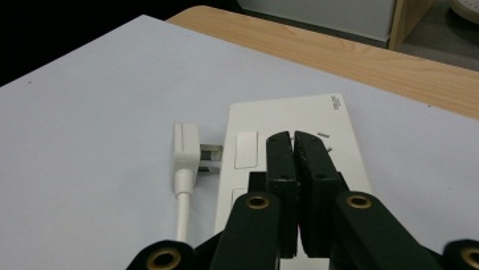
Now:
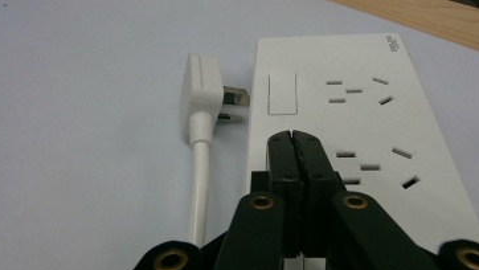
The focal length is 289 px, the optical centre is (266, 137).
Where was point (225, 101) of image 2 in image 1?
[203, 158]
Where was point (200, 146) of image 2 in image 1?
[182, 196]
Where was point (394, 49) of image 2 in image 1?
[337, 107]
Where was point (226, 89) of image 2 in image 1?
[205, 147]
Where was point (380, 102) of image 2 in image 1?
hidden
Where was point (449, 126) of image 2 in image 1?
[386, 166]
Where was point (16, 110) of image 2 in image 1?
[38, 173]
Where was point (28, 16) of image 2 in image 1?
[48, 90]
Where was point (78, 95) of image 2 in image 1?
[88, 157]
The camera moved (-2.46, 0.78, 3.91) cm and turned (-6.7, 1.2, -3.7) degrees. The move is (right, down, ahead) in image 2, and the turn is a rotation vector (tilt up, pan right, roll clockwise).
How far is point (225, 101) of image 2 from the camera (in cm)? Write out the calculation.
In image 1: (203, 158)
Lens distortion: small
Corrected for the turn = (203, 158) rotated by (6.7, -1.2, 3.7) degrees = (197, 120)
Shift in x = 197 - 225 = -28 px
Pixels from centre = 197 - 266 = -69 px
Depth = (focal length * move right - pixels from centre * move ahead) / shift = (289 * (-2.46) - (-69) * 3.91) / (-28) = (-710.94 - (-269.79)) / (-28) = -441.15 / (-28) = 15.8 cm
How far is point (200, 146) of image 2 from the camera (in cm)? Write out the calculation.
In image 1: (182, 196)
Lens distortion: small
Corrected for the turn = (182, 196) rotated by (6.7, -1.2, 3.7) degrees = (174, 156)
Shift in x = 174 - 200 = -26 px
Pixels from centre = 174 - 266 = -92 px
Depth = (focal length * move right - pixels from centre * move ahead) / shift = (289 * (-2.46) - (-92) * 3.91) / (-26) = (-710.94 - (-359.72)) / (-26) = -351.22 / (-26) = 13.5 cm
